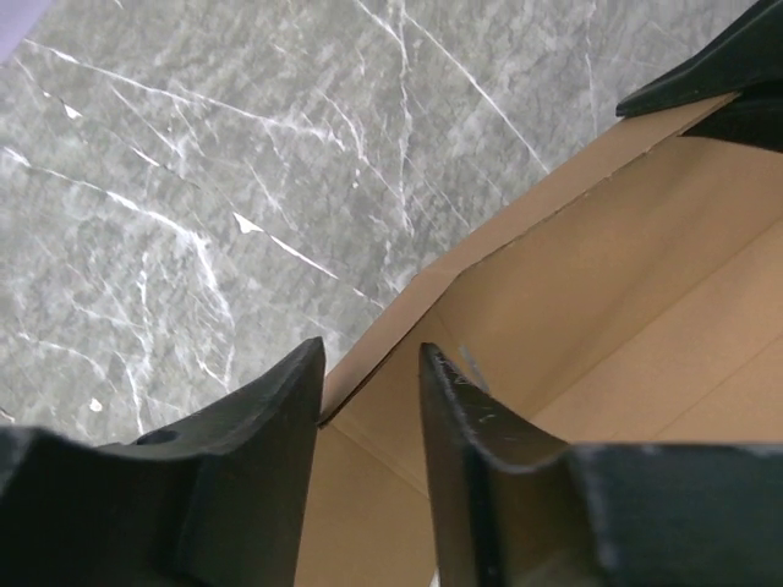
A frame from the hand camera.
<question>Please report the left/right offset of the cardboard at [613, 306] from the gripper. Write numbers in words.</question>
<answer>One hundred thirty-eight millimetres right.</answer>
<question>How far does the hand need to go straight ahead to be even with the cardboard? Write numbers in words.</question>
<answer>Ninety-six millimetres.</answer>
